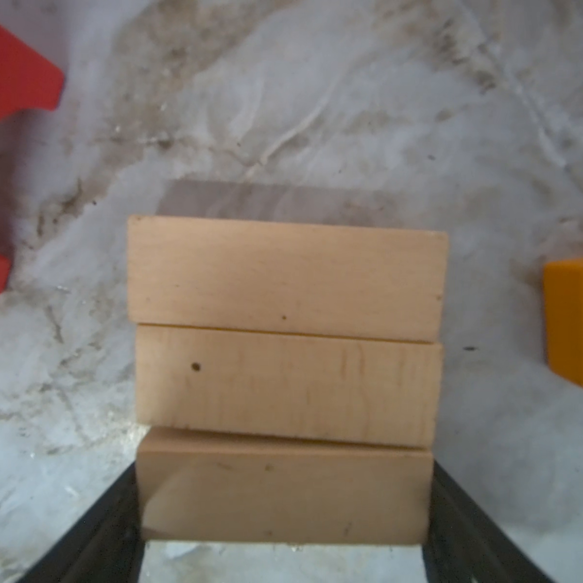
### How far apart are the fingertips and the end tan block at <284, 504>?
1.3 cm away.

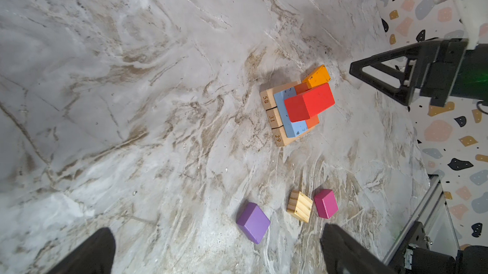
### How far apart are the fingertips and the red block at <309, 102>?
20.9 cm away.

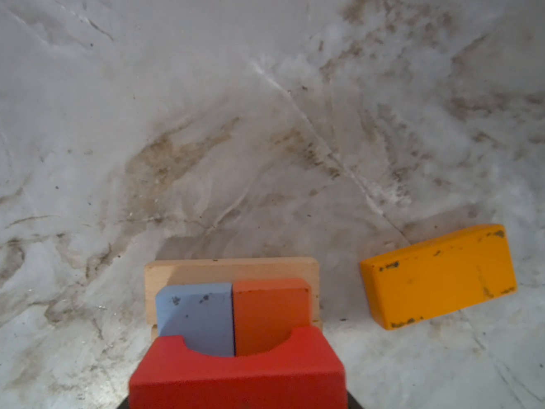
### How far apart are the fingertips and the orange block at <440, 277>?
9.8 cm away.

